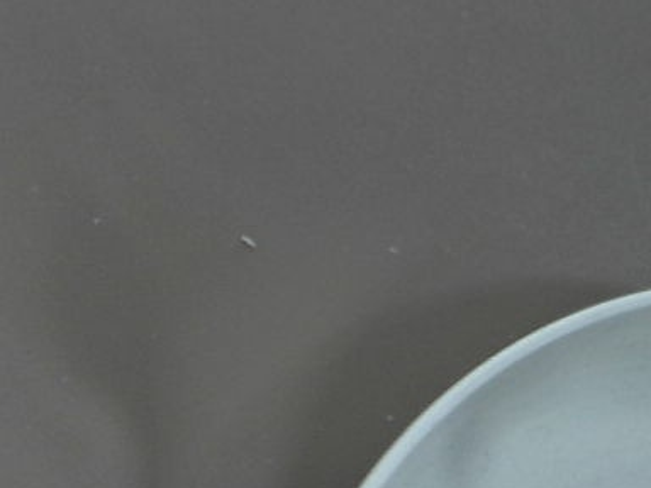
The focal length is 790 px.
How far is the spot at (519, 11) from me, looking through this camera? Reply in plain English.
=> The spot at (519, 11) sits 0.189 metres from the camera.
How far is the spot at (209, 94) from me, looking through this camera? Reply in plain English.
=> The spot at (209, 94) sits 0.172 metres from the camera.
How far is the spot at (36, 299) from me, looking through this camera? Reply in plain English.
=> The spot at (36, 299) sits 0.163 metres from the camera.
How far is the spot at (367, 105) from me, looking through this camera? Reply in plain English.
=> The spot at (367, 105) sits 0.180 metres from the camera.
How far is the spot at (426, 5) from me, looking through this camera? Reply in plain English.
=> The spot at (426, 5) sits 0.184 metres from the camera.
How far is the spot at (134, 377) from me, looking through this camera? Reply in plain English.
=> The spot at (134, 377) sits 0.169 metres from the camera.
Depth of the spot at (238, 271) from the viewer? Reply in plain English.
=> Measured from the camera, the spot at (238, 271) is 0.174 metres away.
